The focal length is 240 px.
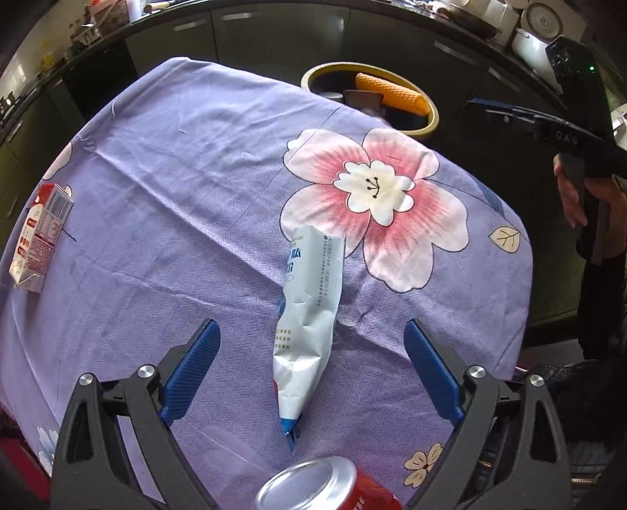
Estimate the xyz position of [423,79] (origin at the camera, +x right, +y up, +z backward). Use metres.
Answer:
(0.334, 0.525, -0.514)

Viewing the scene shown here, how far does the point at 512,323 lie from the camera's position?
0.148 m

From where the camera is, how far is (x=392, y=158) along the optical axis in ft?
0.646

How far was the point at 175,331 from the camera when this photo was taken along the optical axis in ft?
0.439

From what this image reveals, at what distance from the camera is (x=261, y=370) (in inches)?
5.15

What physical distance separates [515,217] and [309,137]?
0.233 metres

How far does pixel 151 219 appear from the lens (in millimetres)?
160

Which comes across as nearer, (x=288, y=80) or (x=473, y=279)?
(x=473, y=279)

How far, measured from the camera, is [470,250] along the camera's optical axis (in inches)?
6.69

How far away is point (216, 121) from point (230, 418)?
25.4 centimetres

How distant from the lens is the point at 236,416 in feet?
0.390

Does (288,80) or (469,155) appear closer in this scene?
(288,80)

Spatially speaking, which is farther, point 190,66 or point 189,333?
point 190,66

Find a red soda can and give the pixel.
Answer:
(325, 487)

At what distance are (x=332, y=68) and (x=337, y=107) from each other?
0.227 m

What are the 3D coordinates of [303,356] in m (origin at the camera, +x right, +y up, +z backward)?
(-0.004, -0.049, -0.112)

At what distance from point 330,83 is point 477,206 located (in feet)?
1.149

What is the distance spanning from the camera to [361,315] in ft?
0.476
